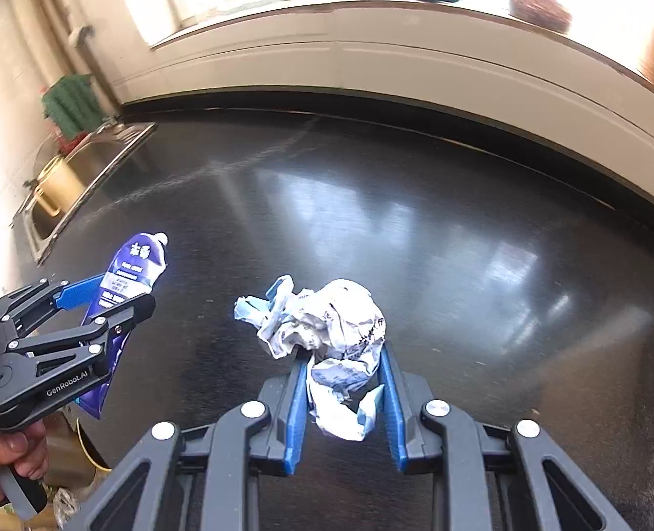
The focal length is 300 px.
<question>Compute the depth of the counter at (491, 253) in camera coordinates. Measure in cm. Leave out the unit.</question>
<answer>24.0</answer>
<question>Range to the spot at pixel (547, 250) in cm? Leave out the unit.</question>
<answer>23.0</answer>
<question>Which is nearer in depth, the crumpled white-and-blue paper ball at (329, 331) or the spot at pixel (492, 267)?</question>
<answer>crumpled white-and-blue paper ball at (329, 331)</answer>
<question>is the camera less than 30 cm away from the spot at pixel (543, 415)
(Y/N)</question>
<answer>Y.</answer>
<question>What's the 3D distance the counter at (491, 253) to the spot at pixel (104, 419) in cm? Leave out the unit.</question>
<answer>41.2</answer>
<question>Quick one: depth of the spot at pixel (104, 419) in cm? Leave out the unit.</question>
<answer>21.3</answer>
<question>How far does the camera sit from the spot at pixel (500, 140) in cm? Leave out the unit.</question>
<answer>28.9</answer>
